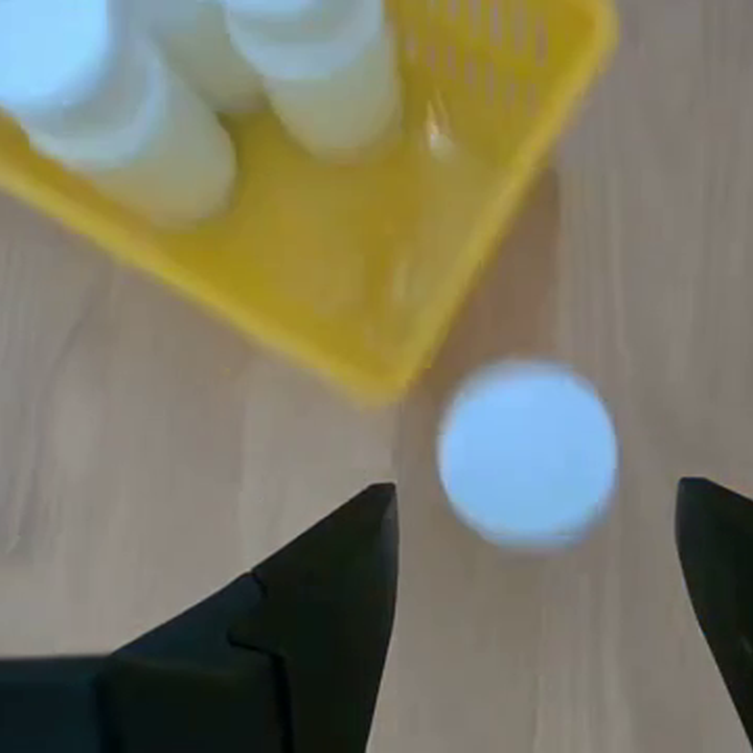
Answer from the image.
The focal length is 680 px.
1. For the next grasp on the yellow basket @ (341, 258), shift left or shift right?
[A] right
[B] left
B
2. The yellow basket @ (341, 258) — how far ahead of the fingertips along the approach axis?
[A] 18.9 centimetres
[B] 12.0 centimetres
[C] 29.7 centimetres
B
